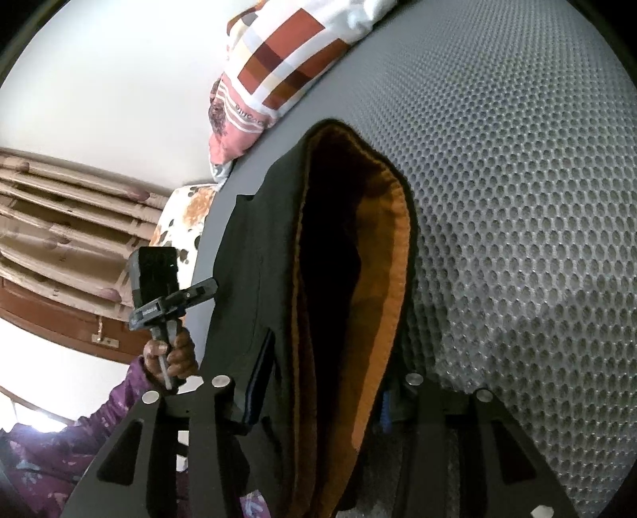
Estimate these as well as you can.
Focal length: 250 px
> distance camera point (168, 190)
Use cm. Number only.
105.9
> does point (224, 73) exceed 10 cm in distance from the camera
Answer yes or no.
yes
> How far does the camera sit from point (487, 220) in cm? Number only.
8.2
